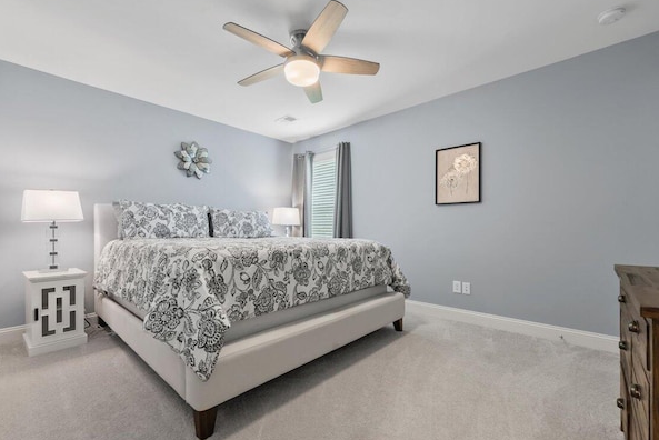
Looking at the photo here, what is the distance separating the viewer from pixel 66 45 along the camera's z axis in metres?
2.39

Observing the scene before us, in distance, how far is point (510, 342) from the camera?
2.50m

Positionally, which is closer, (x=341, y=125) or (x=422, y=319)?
(x=422, y=319)

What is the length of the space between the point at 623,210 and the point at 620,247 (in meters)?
0.28

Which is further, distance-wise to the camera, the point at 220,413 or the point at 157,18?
the point at 157,18

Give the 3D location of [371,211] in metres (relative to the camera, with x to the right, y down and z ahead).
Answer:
(0.56, -0.11, 3.98)

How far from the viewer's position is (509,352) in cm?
231

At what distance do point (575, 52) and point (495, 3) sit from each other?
3.60 feet

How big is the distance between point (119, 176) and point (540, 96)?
422 cm

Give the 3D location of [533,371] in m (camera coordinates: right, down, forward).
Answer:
(1.37, 1.02, 2.01)

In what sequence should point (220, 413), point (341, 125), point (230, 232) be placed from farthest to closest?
point (341, 125), point (230, 232), point (220, 413)

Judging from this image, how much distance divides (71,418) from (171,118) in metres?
3.13

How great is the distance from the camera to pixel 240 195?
4.41 metres

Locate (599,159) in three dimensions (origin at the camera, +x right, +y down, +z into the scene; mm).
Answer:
(2157, -484, 2401)

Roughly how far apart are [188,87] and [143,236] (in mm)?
1557

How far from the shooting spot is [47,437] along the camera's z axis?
142 centimetres

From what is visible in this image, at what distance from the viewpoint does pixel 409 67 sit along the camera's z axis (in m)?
2.72

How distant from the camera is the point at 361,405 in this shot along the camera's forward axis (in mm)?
1660

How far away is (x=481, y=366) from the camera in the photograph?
6.88 feet

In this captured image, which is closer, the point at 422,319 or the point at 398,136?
the point at 422,319

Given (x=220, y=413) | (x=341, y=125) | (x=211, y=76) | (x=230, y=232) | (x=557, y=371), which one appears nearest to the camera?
(x=220, y=413)

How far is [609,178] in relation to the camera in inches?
93.0

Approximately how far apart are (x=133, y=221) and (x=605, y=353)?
13.6 ft
